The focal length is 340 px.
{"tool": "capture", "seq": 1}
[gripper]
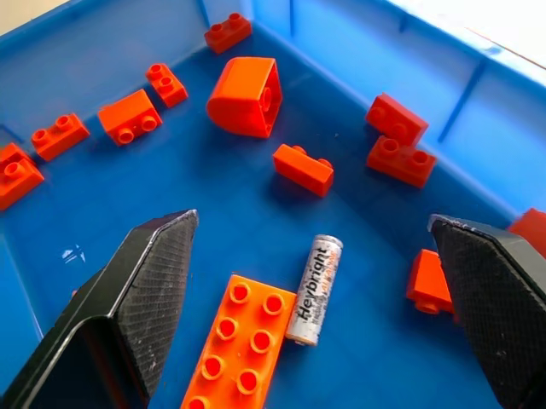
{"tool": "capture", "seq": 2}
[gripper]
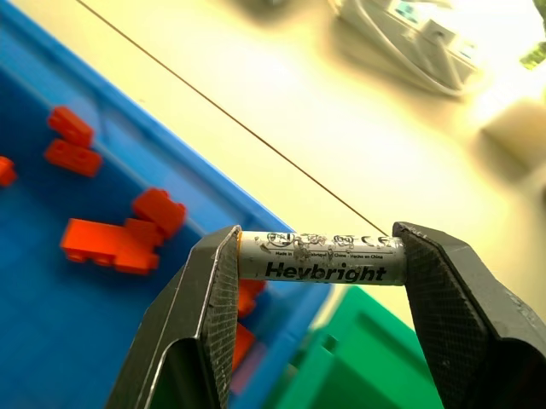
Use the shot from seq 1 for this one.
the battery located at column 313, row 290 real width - 1.4 centimetres
